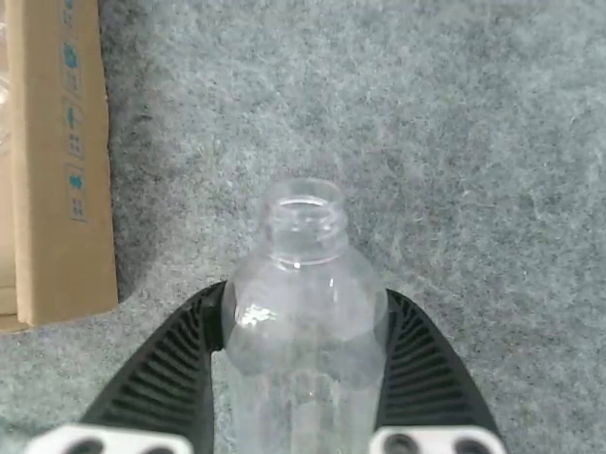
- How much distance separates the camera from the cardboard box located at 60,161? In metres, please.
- 0.151 m
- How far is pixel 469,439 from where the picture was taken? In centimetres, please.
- 7.6 cm
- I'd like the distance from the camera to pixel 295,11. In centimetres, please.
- 19.9 cm
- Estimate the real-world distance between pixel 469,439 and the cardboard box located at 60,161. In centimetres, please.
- 14.7 cm
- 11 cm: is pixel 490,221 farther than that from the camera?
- yes
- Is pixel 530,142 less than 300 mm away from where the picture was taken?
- yes
